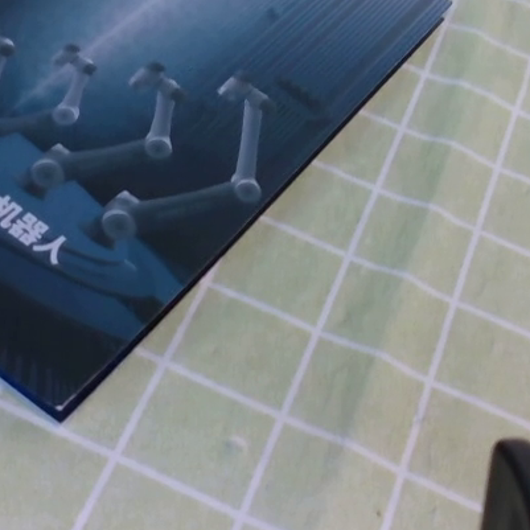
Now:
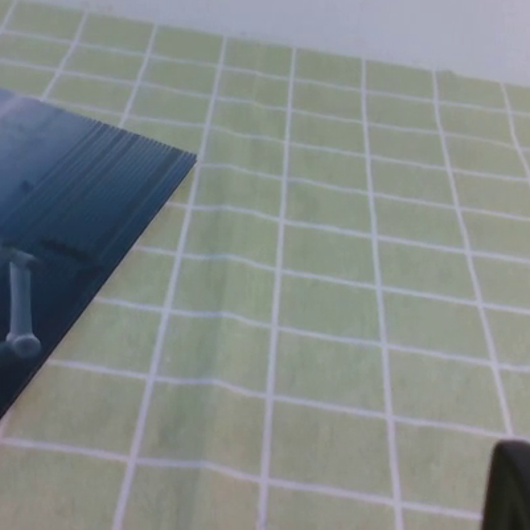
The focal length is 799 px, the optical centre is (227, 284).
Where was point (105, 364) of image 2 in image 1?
[310, 231]
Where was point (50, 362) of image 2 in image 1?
[264, 219]
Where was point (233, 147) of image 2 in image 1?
[487, 8]
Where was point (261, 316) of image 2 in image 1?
[467, 216]
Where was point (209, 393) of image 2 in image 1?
[399, 284]
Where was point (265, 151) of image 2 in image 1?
[520, 20]
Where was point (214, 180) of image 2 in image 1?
[458, 46]
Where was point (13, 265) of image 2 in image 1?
[248, 103]
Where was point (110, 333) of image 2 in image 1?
[320, 201]
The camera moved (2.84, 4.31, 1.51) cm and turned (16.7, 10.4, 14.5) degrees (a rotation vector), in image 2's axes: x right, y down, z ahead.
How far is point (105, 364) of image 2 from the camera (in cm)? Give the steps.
In image 1: (310, 231)
Lens distortion: small
With the camera's turn undone = (310, 231) rotated by (-16.7, -10.4, -14.5) degrees = (179, 464)
Parallax in y = 464 - 364 = 100 px
Pixels from centre = 464 - 284 = 180 px
Depth = (focal length * move down - pixels from centre * move ahead) / parallax = (799 * 4.31 - 180 * 1.51) / 100 = (3443.69 - 271.8) / 100 = 3171.89 / 100 = 31.7 cm
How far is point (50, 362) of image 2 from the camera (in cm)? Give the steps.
In image 1: (264, 219)
Lens distortion: small
With the camera's turn undone = (264, 219) rotated by (-16.7, -10.4, -14.5) degrees = (130, 464)
Parallax in y = 464 - 362 = 102 px
Pixels from centre = 464 - 284 = 180 px
Depth = (focal length * move down - pixels from centre * move ahead) / parallax = (799 * 4.31 - 180 * 1.51) / 102 = (3443.69 - 271.8) / 102 = 3171.89 / 102 = 31.1 cm
